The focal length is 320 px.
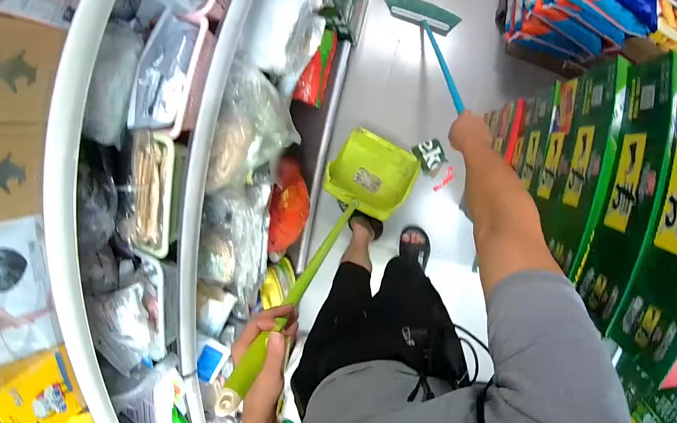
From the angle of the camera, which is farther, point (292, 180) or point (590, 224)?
point (292, 180)

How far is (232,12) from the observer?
1.397 feet

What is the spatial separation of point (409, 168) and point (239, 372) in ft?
3.06

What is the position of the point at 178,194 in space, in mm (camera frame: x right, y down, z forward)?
(-257, -26, 461)

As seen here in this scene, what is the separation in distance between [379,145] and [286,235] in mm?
442

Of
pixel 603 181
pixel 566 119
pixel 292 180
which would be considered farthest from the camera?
pixel 292 180

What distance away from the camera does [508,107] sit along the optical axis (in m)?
0.85

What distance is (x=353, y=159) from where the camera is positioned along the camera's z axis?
1.10 metres

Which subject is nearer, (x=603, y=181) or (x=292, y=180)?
(x=603, y=181)

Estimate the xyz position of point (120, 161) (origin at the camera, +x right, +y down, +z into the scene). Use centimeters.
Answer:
(-32.6, -6.9, 38.4)

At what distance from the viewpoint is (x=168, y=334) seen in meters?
0.48

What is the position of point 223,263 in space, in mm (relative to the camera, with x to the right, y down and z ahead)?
(-269, 120, 699)

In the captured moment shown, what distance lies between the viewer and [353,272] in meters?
0.92

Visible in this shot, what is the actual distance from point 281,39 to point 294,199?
0.51 metres

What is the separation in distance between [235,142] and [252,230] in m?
0.25

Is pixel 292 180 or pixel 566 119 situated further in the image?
pixel 292 180

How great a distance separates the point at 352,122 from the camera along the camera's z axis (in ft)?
4.00

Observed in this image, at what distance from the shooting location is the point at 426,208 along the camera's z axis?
1.25 m

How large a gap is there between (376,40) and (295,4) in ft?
2.34

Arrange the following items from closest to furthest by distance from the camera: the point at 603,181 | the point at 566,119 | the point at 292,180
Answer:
the point at 603,181
the point at 566,119
the point at 292,180

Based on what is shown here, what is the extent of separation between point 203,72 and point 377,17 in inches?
39.20

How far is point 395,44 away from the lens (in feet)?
3.73

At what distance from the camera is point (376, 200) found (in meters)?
1.09
